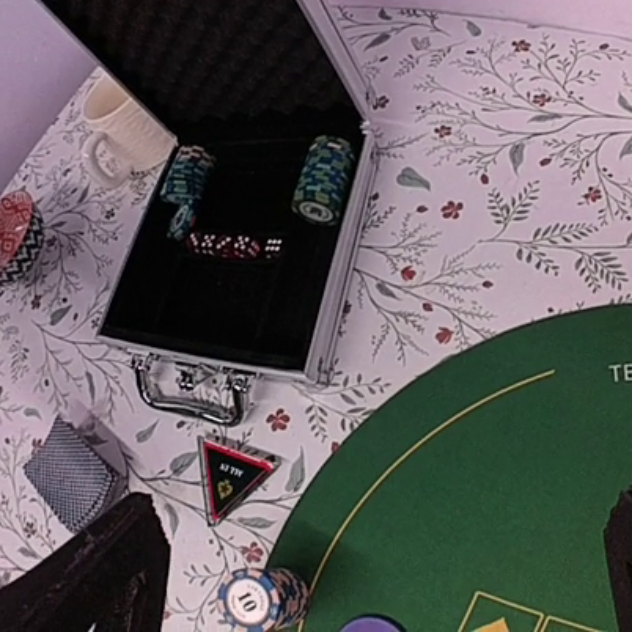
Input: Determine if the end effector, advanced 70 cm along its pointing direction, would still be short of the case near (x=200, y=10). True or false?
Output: false
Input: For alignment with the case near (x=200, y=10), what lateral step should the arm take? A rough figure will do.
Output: left: 12 cm
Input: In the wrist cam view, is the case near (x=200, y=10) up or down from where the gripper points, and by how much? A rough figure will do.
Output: up: 10 cm
